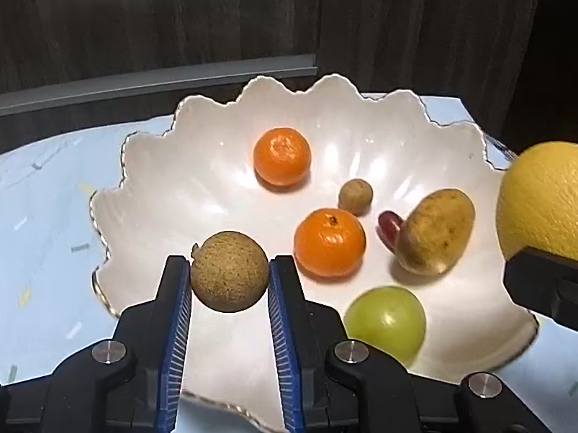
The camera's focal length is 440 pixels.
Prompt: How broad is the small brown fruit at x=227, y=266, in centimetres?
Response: 2.1

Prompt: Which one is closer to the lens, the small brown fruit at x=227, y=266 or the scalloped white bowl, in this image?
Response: small brown fruit

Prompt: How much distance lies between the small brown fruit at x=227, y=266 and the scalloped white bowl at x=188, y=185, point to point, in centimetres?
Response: 21.8

